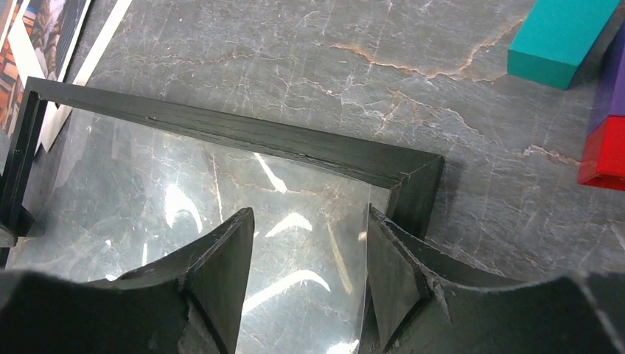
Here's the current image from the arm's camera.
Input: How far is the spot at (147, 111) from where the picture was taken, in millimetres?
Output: 258
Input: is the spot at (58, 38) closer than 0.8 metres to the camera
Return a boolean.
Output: true
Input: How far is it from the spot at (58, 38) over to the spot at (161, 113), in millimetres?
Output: 308
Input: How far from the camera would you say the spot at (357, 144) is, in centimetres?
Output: 17.0
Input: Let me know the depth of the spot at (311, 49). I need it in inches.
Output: 8.2
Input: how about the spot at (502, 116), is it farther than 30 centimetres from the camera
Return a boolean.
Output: false
